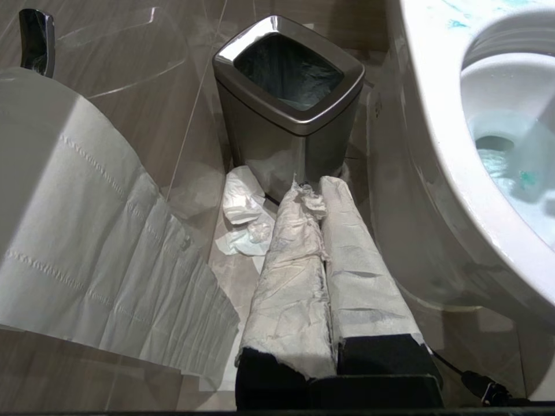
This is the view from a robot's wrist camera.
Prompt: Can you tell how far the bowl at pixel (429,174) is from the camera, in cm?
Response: 39.5

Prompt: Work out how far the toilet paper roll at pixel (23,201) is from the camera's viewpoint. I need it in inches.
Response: 5.4

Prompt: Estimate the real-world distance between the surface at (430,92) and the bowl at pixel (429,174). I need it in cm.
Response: 8.8

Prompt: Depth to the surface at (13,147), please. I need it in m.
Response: 0.141

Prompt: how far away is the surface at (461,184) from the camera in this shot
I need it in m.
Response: 0.347

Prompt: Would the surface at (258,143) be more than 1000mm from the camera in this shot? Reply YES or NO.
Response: NO

